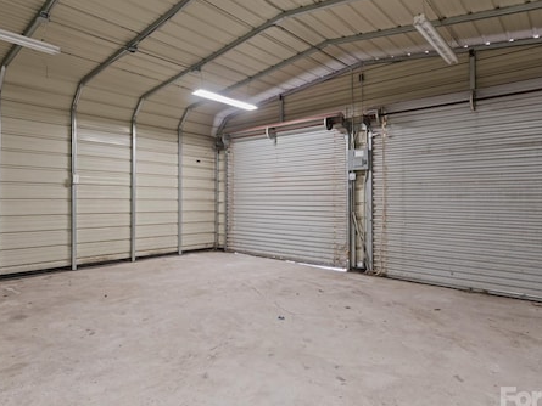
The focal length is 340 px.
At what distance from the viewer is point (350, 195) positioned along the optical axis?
6.77m

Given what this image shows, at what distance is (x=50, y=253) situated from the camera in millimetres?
5911

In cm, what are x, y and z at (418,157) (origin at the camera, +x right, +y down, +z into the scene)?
(250, -79, 612)

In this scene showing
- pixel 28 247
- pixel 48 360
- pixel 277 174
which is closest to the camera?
pixel 48 360

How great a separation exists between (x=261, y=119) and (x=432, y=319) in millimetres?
5740

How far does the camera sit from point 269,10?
4.64m

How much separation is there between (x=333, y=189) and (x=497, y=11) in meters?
3.66

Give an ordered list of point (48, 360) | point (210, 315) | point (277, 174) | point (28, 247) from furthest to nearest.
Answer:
point (277, 174) > point (28, 247) > point (210, 315) > point (48, 360)

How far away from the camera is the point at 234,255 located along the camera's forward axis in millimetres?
8309

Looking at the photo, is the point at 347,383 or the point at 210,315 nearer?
the point at 347,383

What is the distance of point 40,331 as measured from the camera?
3279 millimetres

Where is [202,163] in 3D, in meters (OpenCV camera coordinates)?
(-1.84, -1.05, 8.79)

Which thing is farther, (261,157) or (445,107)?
(261,157)

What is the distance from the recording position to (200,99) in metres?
7.61

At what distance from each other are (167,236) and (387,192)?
497 centimetres

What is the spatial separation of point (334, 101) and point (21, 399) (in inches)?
265

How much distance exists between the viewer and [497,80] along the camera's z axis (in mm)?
5445

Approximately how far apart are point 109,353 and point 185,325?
887 mm

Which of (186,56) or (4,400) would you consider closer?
(4,400)

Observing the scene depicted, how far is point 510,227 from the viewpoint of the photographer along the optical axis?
532 centimetres

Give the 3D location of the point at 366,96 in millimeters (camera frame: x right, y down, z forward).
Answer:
(1778, -2048, 6691)

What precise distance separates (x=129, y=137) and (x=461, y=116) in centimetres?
633

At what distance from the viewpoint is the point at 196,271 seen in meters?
6.35
